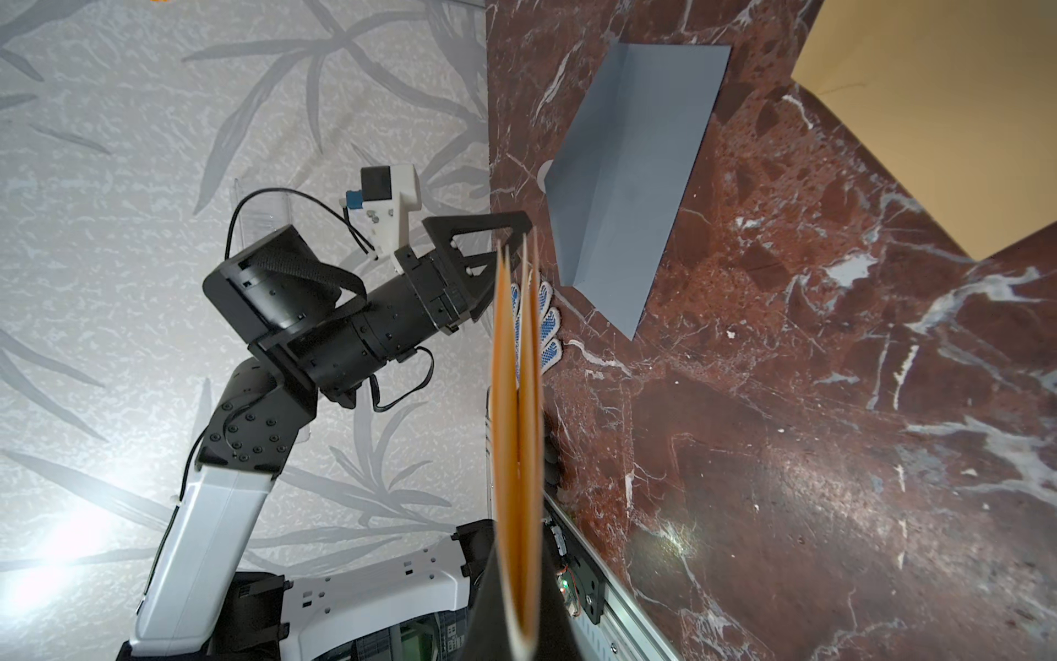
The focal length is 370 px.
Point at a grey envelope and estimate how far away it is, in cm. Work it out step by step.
Pixel: (618, 175)
Endpoints: (559, 150), (683, 193)
Apparent size = √((683 − 559)² + (193 − 150)²) = 131 px
True size ≈ 12.1 cm
Depth = focal length × true size / apparent size = 370 × 12.1 / 131 = 34.2 cm
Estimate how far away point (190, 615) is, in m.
0.295
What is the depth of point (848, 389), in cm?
20.6
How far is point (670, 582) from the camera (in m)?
0.347
